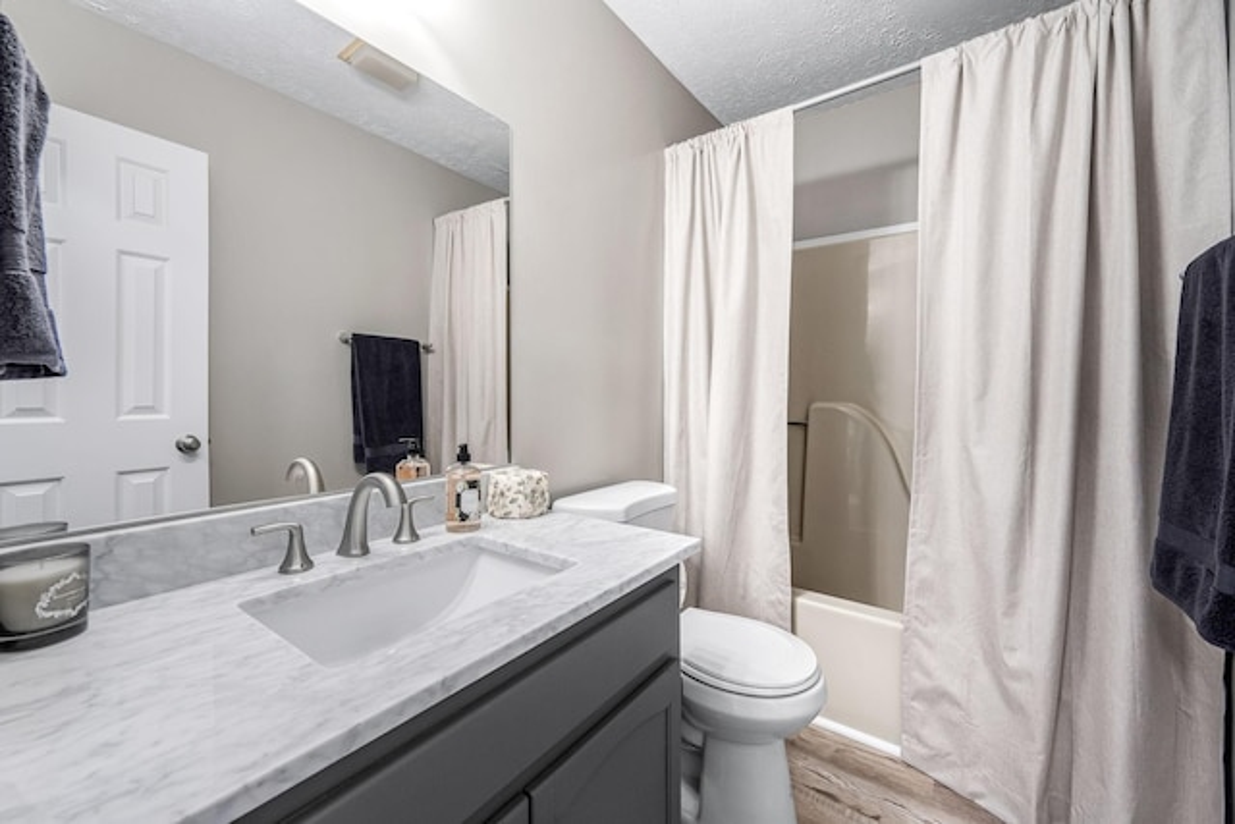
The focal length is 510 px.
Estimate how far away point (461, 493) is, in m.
1.135
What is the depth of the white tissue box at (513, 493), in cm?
123.9
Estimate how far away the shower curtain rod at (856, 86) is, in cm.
155.9
